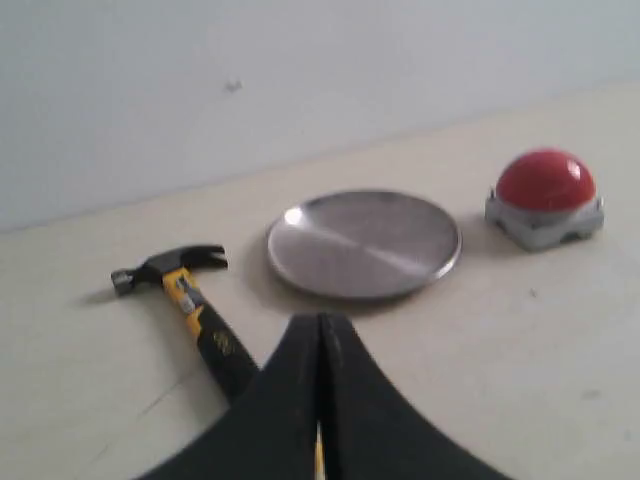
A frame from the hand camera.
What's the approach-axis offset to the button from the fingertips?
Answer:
35.0 cm
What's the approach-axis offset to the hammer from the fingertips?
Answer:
27.6 cm
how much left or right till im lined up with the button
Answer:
21.7 cm right
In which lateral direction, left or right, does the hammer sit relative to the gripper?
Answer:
left
